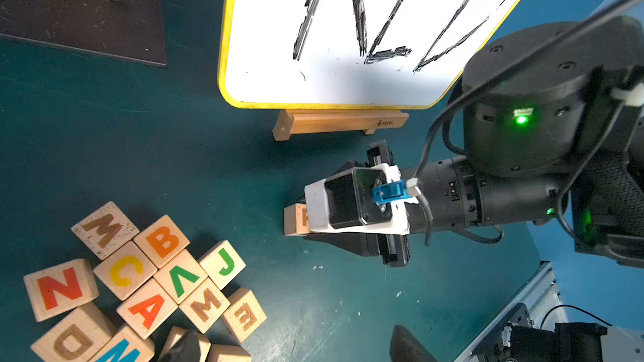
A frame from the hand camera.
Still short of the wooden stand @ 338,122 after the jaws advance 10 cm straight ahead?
Yes.

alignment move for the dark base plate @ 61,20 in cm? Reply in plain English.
Shift 19.8 cm left and 11.7 cm up.

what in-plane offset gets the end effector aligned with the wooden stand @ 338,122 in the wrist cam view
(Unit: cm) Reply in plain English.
Jog 5.2 cm right and 2.8 cm up.

